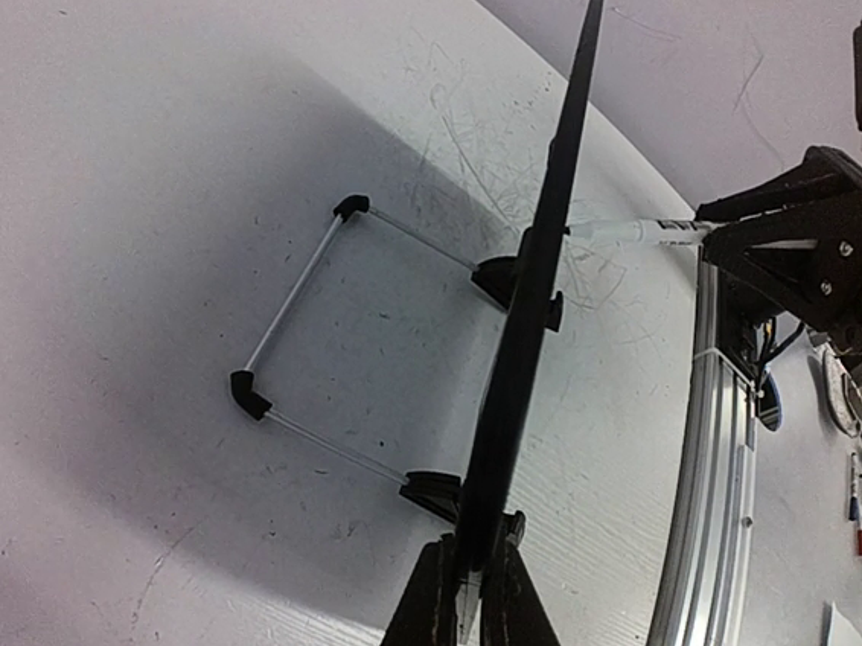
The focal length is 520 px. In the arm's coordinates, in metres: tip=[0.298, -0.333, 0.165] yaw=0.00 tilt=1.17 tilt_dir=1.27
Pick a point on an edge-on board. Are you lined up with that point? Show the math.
Edge-on board: at (545, 252)
Where the gripper would land if lowered straight down: (277, 579)
Offset right in the picture ≈ -0.011 m (as if seen from straight overhead; perspective puts the point's pixel right of the landing spot)
Offset up in the picture ≈ 0.046 m
Picture right, in the arm's axes = (cos(yaw), sin(yaw)) = (cos(0.00), sin(0.00)) = (1.000, 0.000)
Picture up, in the arm's axes = (-sin(yaw), cos(yaw)) = (0.000, 1.000)
Move = offset right × picture right + offset up × picture up = -0.011 × (1.000, 0.000) + 0.046 × (0.000, 1.000) = (-0.011, 0.046) m
New position = tip + move = (0.298, -0.333) + (-0.011, 0.046) = (0.287, -0.287) m
Distance to move = √((-0.011)² + 0.046²) = 0.047 m
Lined up (within 0.02 m)? 0.047 ≥ 0.02, so no
